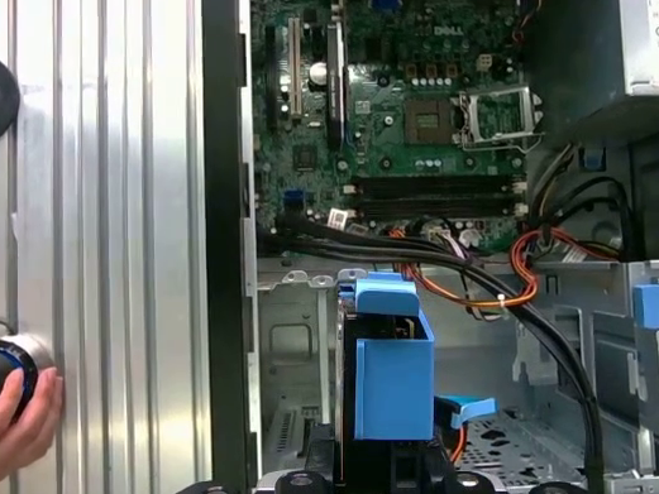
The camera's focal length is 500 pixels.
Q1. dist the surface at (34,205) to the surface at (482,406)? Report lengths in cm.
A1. About 40.9 cm.

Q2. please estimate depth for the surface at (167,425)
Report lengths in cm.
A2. Roughly 44.4 cm from the viewpoint.

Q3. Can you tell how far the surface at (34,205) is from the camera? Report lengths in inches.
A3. Maybe 17.7 in.

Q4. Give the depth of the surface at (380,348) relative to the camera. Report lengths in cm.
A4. Close to 12.5 cm.

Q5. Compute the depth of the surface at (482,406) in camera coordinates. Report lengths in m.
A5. About 0.268 m.

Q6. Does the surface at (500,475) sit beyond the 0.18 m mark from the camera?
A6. Yes.

